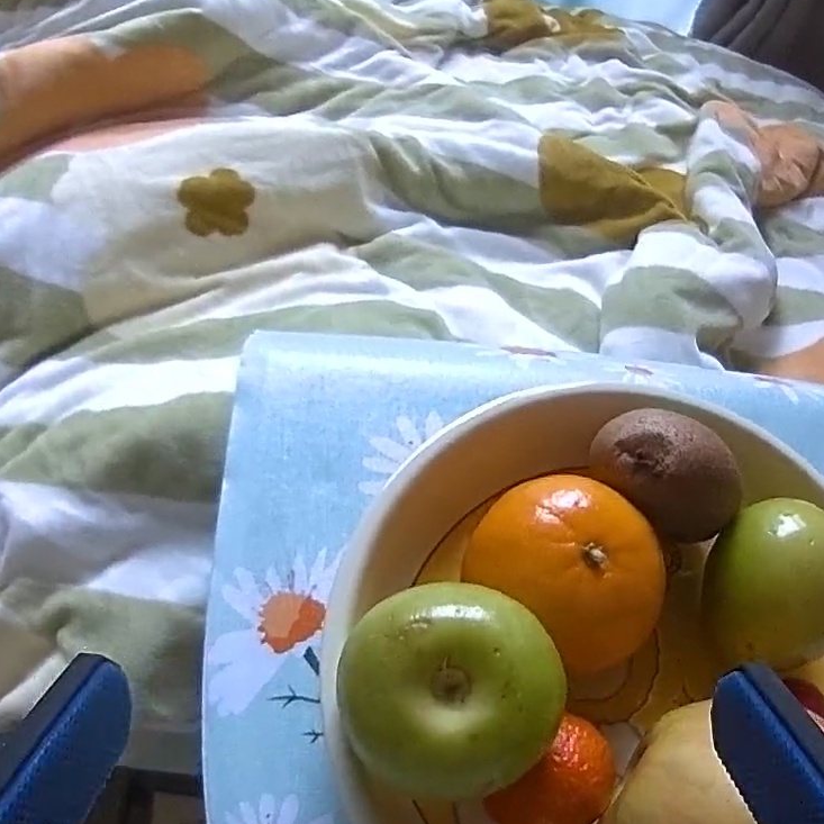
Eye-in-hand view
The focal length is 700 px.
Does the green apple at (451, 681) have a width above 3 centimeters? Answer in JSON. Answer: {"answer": true}
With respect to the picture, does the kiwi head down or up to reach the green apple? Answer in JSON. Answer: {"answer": "down"}
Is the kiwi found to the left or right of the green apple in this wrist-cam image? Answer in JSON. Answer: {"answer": "right"}
